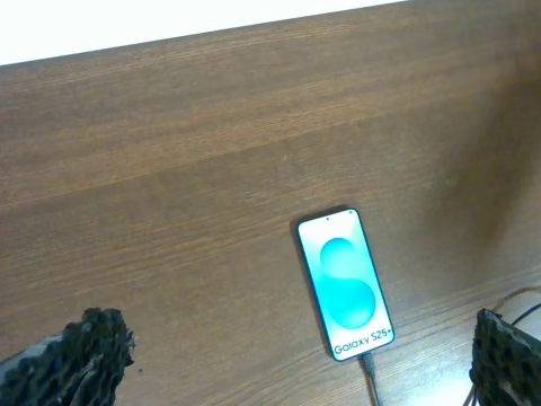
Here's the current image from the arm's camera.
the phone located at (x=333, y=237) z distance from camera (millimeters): 416
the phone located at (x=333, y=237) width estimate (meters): 0.07
